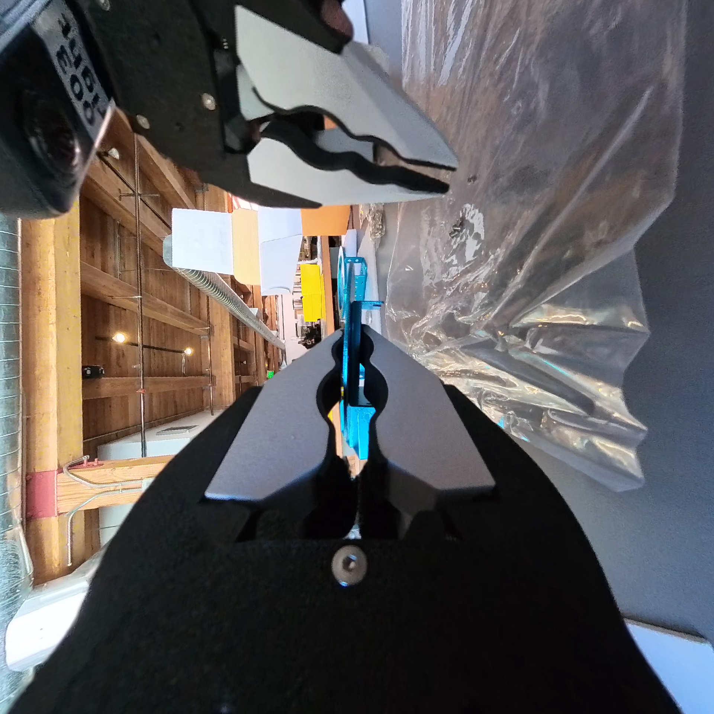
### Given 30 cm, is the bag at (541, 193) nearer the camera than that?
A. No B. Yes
B

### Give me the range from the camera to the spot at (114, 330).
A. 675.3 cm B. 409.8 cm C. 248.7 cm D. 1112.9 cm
B

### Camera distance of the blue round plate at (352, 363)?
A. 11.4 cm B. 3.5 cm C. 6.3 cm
A

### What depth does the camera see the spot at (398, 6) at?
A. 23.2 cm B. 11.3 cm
A

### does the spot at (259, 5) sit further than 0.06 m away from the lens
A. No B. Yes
B

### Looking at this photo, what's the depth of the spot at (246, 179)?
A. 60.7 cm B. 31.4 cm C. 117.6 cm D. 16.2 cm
D

